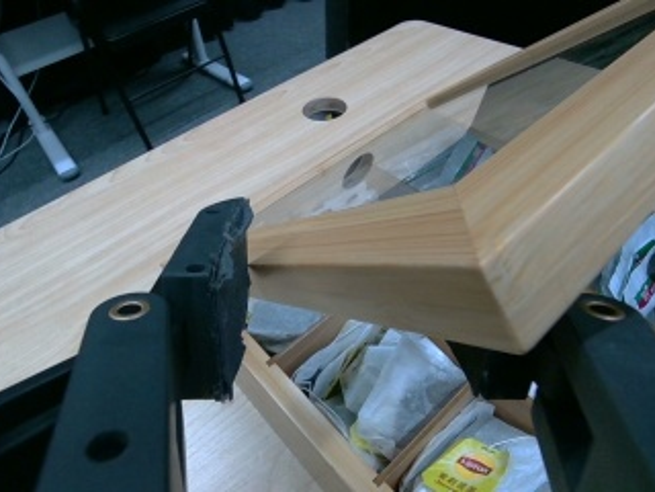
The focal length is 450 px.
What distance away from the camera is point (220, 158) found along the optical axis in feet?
1.476

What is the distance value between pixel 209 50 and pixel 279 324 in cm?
226.1

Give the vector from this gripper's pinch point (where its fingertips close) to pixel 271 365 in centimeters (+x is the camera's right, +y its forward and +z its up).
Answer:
(-3.1, 9.5, -5.4)

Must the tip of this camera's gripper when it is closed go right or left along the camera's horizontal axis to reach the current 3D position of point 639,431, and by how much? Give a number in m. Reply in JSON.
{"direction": "right", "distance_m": 0.033}

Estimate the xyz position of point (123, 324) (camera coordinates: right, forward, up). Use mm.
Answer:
(-33, 70, -13)

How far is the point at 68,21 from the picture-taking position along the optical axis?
1585 millimetres

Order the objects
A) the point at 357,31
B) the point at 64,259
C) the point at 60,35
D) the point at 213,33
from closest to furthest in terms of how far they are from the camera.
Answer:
the point at 64,259 → the point at 357,31 → the point at 60,35 → the point at 213,33

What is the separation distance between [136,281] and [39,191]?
1.492 m

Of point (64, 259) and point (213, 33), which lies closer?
point (64, 259)

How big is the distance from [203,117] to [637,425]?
6.257 ft

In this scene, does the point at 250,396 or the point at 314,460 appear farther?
the point at 250,396

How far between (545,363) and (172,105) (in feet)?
6.699

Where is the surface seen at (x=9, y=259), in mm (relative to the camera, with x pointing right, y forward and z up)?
(-277, 372, -12)

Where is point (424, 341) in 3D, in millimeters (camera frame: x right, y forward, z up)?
(45, 210, -44)

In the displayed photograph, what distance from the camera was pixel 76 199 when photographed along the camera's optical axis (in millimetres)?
420

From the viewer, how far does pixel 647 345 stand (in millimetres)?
69

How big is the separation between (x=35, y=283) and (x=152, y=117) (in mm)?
1665

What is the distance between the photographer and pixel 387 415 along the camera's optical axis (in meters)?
0.198

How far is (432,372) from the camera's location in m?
0.207

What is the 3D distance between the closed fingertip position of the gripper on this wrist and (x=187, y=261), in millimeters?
42

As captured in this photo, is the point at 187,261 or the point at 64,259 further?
the point at 64,259

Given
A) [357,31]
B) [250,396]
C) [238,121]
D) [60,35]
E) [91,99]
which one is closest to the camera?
[250,396]

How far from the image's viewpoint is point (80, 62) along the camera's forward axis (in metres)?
1.905

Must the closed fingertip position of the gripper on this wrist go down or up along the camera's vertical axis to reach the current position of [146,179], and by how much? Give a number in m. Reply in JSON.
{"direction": "up", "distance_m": 0.069}

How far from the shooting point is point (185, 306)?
8.1cm

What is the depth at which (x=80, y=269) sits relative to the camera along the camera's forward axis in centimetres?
35.9

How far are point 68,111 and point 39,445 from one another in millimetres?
2229
